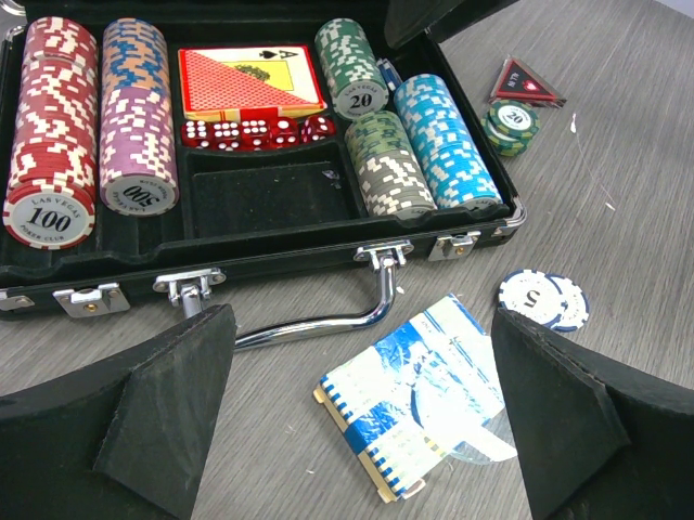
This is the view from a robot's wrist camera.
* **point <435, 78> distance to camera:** 13 in.
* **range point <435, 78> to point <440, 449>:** 9 in.
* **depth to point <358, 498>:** 9 in.
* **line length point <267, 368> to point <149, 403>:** 6 in.
